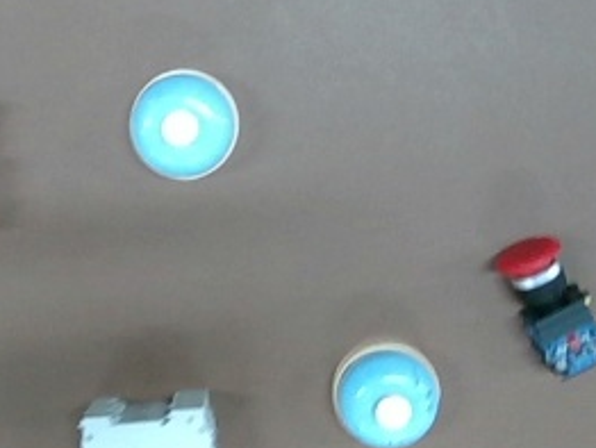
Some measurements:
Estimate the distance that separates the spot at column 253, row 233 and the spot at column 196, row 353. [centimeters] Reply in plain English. Roughly 8.4cm in a straight line.
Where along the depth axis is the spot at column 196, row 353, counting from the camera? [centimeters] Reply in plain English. Somewhere near 54.4cm.
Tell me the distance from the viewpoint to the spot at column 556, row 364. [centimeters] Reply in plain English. Looks like 52.5cm.
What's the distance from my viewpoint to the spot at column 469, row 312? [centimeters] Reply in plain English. Roughly 54.8cm from the viewpoint.
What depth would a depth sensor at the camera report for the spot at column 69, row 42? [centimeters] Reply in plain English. Somewhere near 51.2cm.
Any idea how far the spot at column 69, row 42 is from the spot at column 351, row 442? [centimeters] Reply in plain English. Estimated: 30.1cm.
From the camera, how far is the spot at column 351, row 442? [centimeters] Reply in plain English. Close to 55.7cm.
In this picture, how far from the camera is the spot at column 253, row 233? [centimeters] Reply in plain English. About 53.5cm from the camera.
